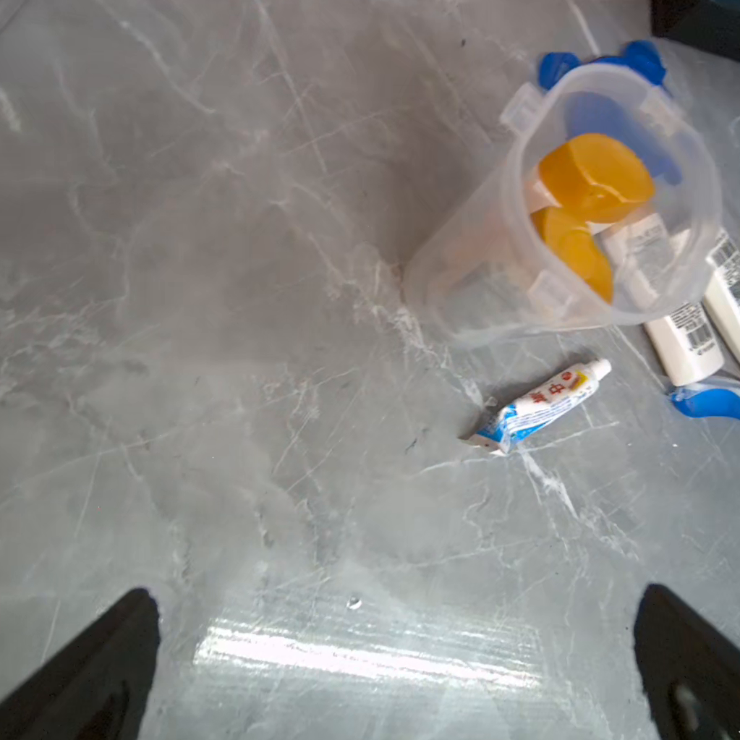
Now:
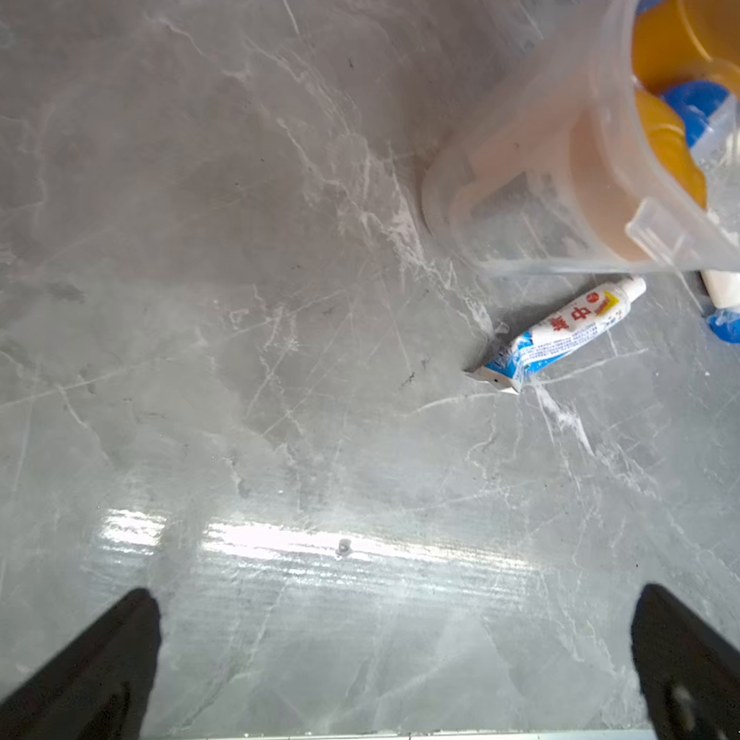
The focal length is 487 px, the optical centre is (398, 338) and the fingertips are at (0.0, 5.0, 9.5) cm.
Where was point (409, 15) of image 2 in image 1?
[410, 159]
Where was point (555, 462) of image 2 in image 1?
[543, 524]
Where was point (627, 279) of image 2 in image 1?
[594, 360]
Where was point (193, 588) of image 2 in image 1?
[219, 634]
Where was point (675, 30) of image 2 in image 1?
[569, 166]
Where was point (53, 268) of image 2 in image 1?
[128, 347]
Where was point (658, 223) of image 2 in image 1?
[552, 287]
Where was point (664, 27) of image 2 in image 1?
[561, 163]
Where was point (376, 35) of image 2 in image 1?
[385, 174]
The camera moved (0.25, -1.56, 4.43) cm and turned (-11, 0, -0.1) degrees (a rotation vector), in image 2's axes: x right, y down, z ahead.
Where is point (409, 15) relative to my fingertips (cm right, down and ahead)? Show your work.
In image 1: (410, 159)
Lens distortion: small, but non-square pixels can throw off triangulation
Depth ≈ 22.3 cm
Right of the camera ≈ 0.5 cm
Down from the camera ≈ -13.9 cm
From the fingertips = (right, down, depth) - fingertips = (0.5, -13.9, 22.3) - (0.0, 5.0, 9.5) = (0.5, -18.9, 12.8) cm
Between the fingers? no
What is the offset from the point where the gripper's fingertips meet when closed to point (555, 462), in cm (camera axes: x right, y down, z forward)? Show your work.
In image 1: (543, 524)
Lens distortion: small, but non-square pixels can throw off triangulation
Depth ≈ 25.8 cm
Right of the camera ≈ 8.3 cm
Down from the camera ≈ 6.2 cm
From the fingertips = (right, down, depth) - fingertips = (8.3, 6.2, 25.8) - (0.0, 5.0, 9.5) = (8.3, 1.2, 16.3) cm
Between the fingers? no
